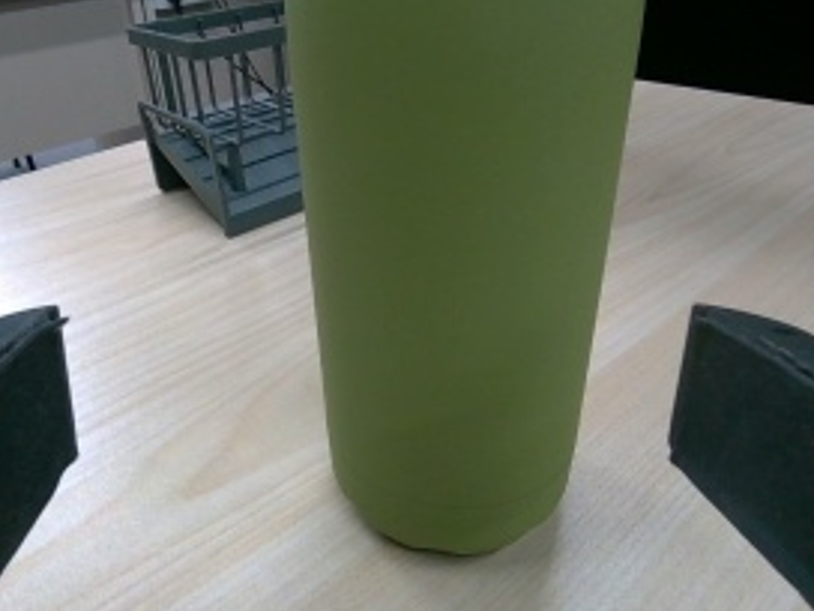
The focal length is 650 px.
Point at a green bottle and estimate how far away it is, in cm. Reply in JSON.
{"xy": [468, 22], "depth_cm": 10.5}
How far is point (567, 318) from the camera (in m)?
0.140
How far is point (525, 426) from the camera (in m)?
0.152
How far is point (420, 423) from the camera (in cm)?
15.1
